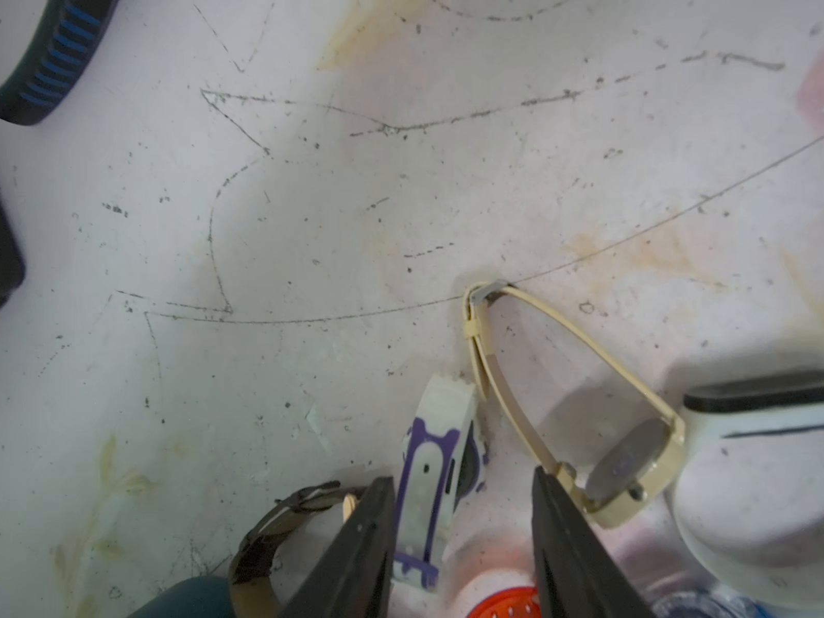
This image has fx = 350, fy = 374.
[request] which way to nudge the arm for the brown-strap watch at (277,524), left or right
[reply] Left.
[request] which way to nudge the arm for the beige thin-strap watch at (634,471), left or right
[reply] Right.
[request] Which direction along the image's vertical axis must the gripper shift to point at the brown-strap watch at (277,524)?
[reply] Down.
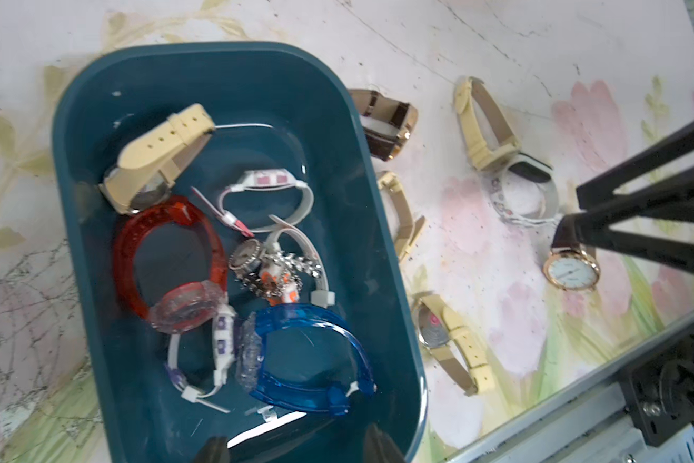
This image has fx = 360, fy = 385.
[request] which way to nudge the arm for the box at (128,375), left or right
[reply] Left.
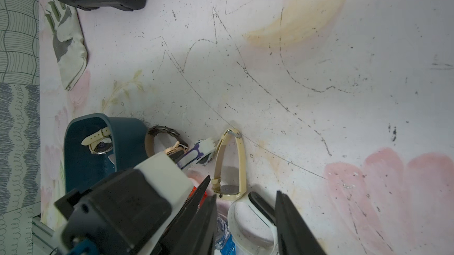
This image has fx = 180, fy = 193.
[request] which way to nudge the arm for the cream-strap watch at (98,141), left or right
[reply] Left.
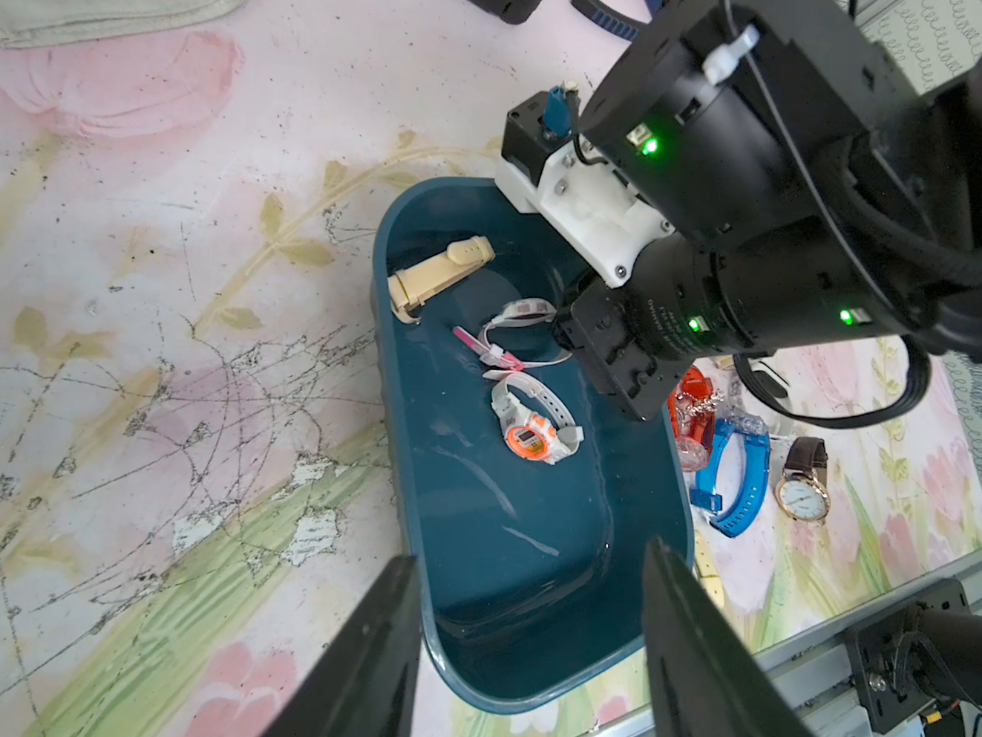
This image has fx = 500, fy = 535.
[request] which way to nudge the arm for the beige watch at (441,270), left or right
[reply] Left.
